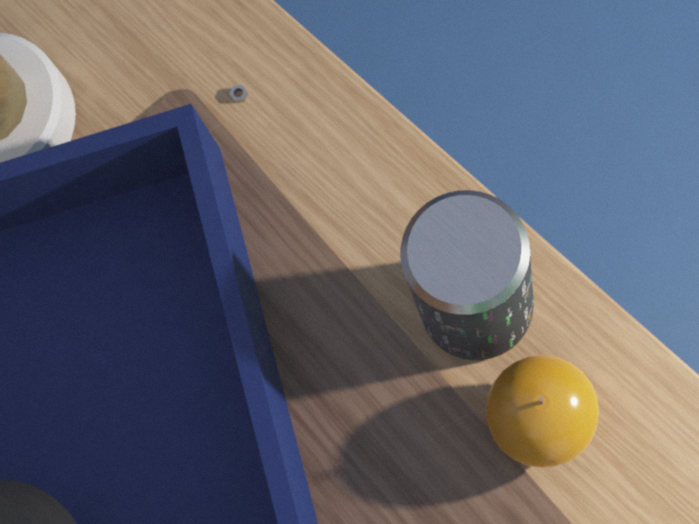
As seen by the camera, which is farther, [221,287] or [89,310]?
[89,310]

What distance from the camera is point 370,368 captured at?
0.859 m

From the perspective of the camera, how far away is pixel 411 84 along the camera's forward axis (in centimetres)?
159.1

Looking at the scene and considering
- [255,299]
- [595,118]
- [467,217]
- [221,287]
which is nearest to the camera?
[467,217]

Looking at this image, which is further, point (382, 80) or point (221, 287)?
point (382, 80)

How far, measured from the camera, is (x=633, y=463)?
2.711 feet

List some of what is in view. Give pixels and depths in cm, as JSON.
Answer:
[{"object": "can", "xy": [469, 273], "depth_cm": 74.2}]

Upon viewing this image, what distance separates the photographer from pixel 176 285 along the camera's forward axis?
886mm

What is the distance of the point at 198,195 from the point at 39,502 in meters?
0.188

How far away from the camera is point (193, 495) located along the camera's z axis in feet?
2.788

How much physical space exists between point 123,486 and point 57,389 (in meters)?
0.073

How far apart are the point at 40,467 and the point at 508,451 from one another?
277 millimetres

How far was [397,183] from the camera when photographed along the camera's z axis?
0.890 metres

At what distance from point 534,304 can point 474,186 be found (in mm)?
81

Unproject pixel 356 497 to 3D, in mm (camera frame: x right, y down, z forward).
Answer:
(4, 134, 840)

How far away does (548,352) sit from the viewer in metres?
0.850

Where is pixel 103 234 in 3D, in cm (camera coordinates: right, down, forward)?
(-15.0, -1.7, 90.1)

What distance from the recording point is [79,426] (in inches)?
34.26
